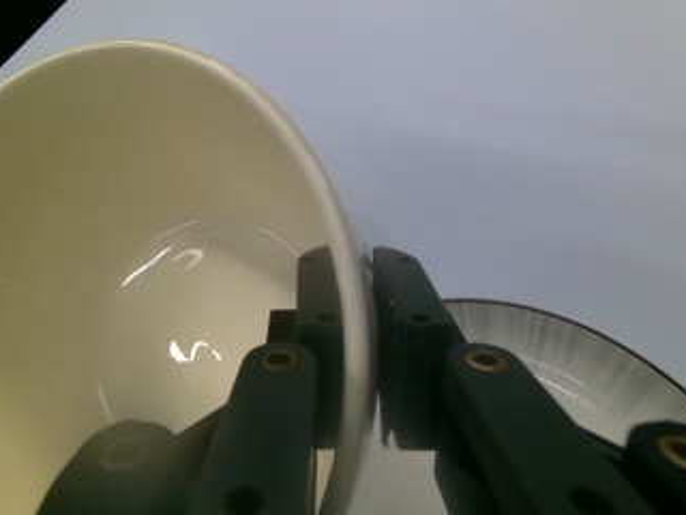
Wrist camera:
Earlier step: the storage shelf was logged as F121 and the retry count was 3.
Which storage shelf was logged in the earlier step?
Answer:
F121
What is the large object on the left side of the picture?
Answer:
a cream bowl
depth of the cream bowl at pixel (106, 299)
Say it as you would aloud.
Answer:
seventeen centimetres
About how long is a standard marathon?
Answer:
A standard marathon is about 42.2 kilometres long.
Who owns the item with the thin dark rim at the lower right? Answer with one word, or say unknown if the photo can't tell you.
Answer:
unknown
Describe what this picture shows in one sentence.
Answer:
A dark gripper holds the rim of a cream bowl between its fingers, with a whitish dish with a dark rim partly visible at the lower right on a pale surface.
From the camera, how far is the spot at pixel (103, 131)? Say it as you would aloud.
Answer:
fifteen centimetres
